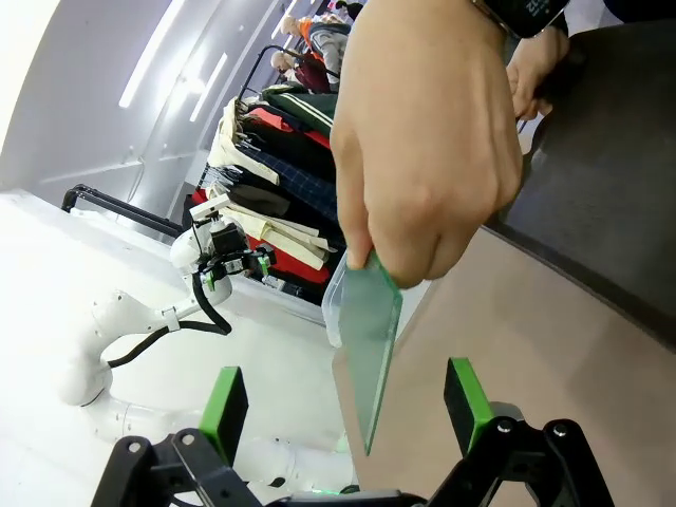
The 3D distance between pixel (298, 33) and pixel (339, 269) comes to 2.9 m.
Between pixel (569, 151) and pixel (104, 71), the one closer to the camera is pixel (569, 151).
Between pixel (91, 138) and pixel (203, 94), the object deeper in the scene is pixel (203, 94).
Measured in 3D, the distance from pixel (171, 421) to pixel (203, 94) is 5.0 m.
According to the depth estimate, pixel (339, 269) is 0.8 m from the camera.
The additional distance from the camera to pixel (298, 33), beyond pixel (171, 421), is 2.1 m.
